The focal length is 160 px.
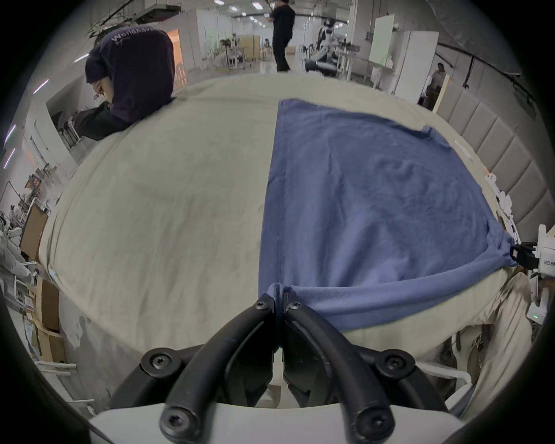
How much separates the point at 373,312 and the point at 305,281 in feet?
0.243

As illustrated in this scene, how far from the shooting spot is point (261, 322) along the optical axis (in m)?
0.076

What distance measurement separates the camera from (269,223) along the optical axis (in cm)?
17.3

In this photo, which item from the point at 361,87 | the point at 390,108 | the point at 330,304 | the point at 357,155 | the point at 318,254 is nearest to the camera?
the point at 330,304

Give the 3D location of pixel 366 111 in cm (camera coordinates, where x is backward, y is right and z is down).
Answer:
(-37.8, 27.1, -33.9)

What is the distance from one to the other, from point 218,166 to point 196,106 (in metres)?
0.355

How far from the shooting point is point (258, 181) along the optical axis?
20.4 centimetres

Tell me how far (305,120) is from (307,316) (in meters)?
0.346

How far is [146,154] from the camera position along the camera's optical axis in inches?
10.00

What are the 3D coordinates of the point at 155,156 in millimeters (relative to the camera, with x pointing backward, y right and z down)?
(-246, -238, -128)

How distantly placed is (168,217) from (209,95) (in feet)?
1.745

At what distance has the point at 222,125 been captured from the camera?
290mm

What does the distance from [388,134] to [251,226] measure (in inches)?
15.52

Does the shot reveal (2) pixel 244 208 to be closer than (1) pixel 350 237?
No

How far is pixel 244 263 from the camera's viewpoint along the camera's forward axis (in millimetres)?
153

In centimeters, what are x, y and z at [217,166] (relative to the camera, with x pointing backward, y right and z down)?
(-22.1, -8.8, -8.2)

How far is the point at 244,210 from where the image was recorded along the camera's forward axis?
0.182m

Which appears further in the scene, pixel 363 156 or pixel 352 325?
pixel 363 156

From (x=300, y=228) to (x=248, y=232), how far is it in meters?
0.055

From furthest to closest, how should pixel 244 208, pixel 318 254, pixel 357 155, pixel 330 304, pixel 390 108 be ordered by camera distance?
pixel 390 108, pixel 357 155, pixel 244 208, pixel 318 254, pixel 330 304

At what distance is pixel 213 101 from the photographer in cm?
38.7

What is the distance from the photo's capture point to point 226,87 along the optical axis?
1.628 feet

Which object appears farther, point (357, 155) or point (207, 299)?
point (357, 155)
